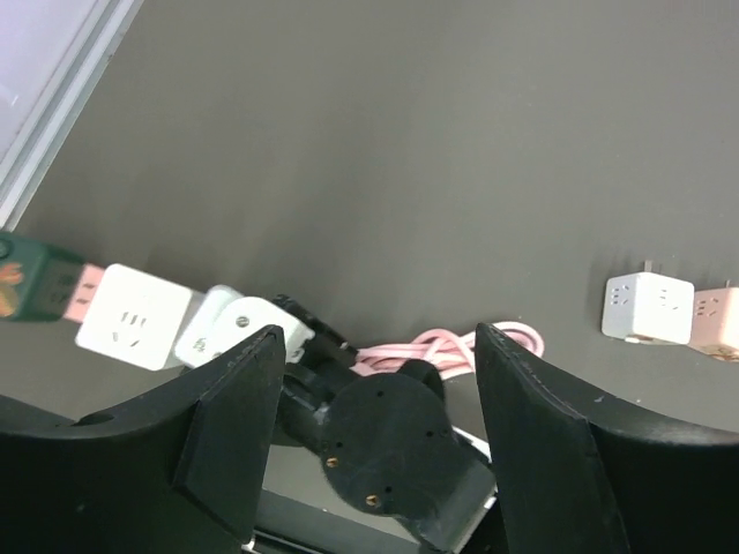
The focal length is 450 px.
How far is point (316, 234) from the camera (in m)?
0.42
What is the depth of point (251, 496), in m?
0.11
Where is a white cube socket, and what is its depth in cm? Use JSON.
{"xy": [648, 308], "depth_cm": 40.3}
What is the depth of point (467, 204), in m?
0.45
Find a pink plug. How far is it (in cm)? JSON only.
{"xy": [90, 276], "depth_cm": 35.3}
